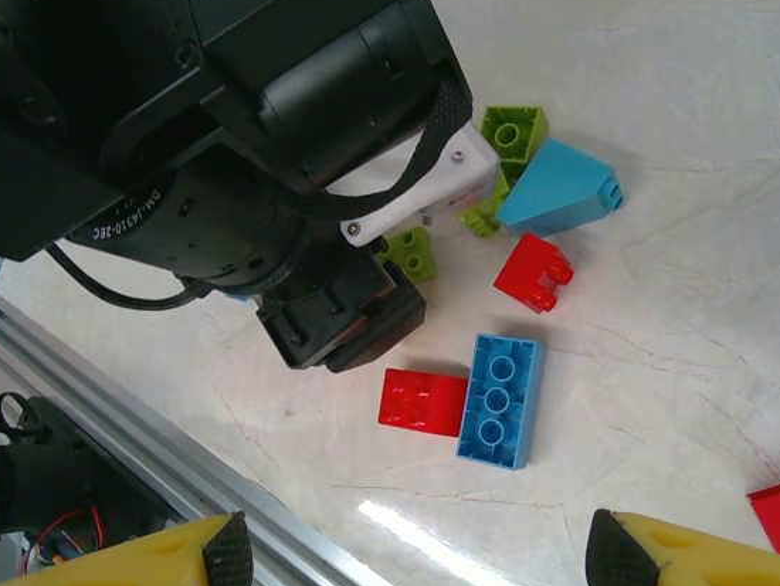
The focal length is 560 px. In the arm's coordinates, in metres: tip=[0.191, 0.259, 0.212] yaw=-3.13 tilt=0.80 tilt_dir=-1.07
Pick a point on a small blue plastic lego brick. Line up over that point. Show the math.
Small blue plastic lego brick: at (508, 365)
Going straight down, the gripper lands at: (598, 487)
Error right in the picture ≈ -0.036 m
Error up in the picture ≈ 0.060 m
Picture right, in the arm's axes = (cos(yaw), sin(yaw)) = (cos(-3.13), sin(-3.13)) = (-1.000, -0.012)
Picture up, in the arm's axes = (-sin(yaw), cos(yaw)) = (0.012, -1.000)
Move = error right × picture right + error up × picture up = -0.036 × (-1.000, -0.012) + 0.060 × (0.012, -1.000) = (0.037, -0.060) m
Target = tip + move = (0.191, 0.259) + (0.037, -0.060) = (0.228, 0.199) m
Distance to move = √(0.037² + (-0.060)²) = 0.070 m
Lined up to begin with (within 0.02 m)? 0.070 ≥ 0.02, so no
